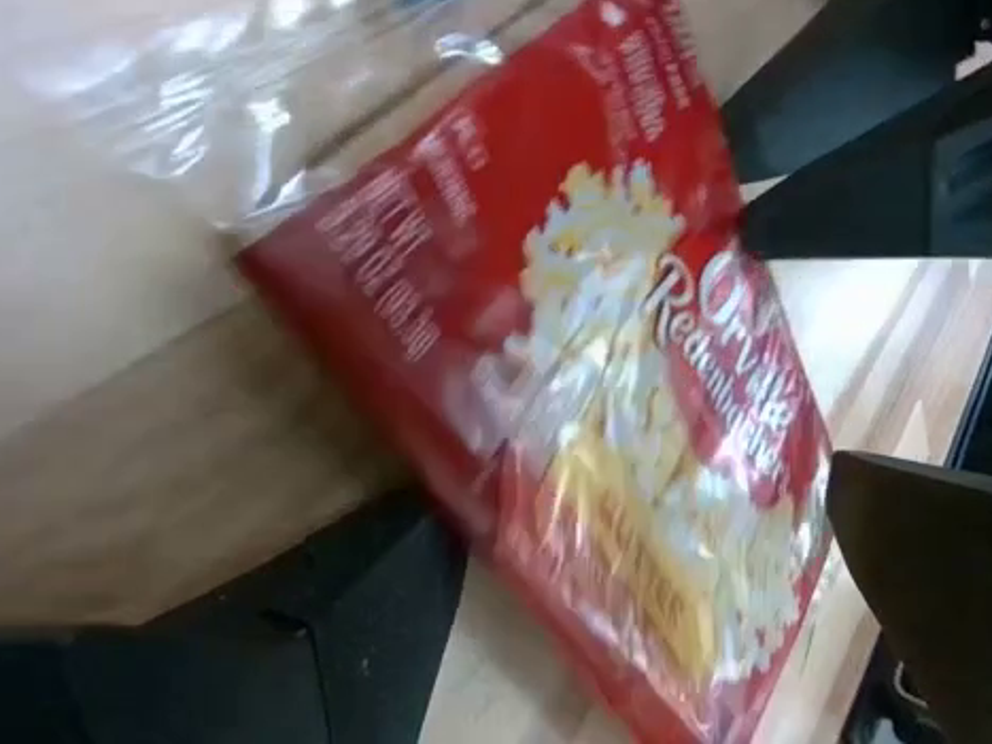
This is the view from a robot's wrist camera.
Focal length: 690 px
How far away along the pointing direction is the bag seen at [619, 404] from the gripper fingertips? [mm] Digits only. 11
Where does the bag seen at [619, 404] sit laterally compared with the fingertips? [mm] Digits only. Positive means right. -4
